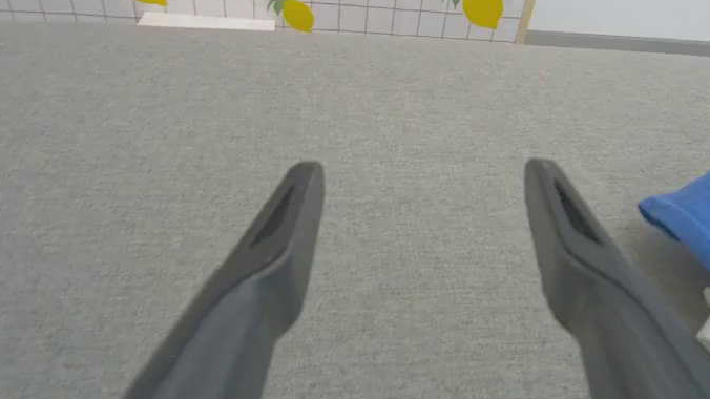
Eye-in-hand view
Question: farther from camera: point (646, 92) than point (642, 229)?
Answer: yes

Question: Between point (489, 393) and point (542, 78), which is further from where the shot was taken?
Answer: point (542, 78)

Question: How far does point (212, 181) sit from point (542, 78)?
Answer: 23.8 centimetres

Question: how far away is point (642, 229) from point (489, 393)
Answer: 12.6 centimetres

